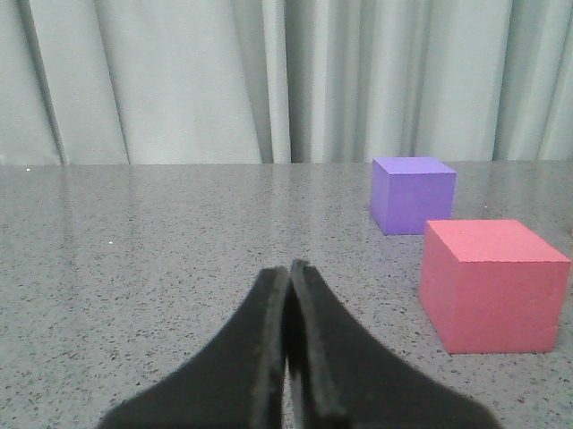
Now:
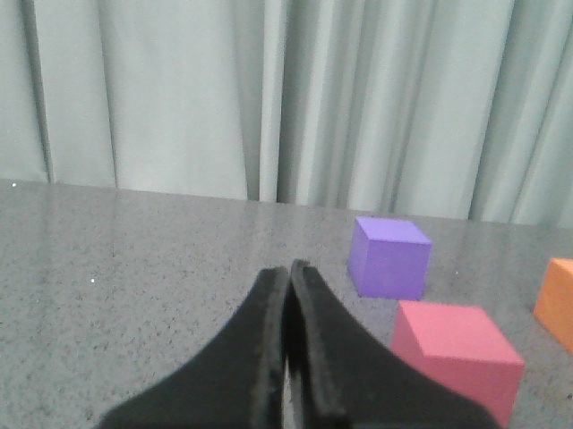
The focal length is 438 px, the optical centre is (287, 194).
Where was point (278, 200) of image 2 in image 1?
[293, 160]
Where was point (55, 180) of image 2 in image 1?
[68, 162]
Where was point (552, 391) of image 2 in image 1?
out of view
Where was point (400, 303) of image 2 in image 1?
[428, 222]
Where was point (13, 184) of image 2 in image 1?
[28, 169]
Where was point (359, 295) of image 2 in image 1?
[384, 234]
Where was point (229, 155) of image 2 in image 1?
[238, 119]
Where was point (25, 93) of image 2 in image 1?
[28, 76]
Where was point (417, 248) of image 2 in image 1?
[441, 177]
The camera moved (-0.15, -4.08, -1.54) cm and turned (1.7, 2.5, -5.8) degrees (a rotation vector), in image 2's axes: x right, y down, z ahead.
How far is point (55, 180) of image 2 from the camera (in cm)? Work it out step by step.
In image 1: (68, 162)
Lens distortion: small
Corrected for the turn = (68, 162) rotated by (-1.7, -2.5, 5.8) degrees = (48, 151)
Parallax in y = 151 - 180 = -29 px
Pixels from centre = 151 - 194 = -43 px
Depth = (focal length * move down - pixels from centre * move ahead) / parallax = (438 * (-4.08) - (-43) * (-1.54)) / (-29) = (-1787.04 - 66.22) / (-29) = -1853.26 / (-29) = 63.9 cm
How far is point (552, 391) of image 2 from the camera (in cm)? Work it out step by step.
In image 1: out of view, so can't triangulate
Depth: about 32.1 cm
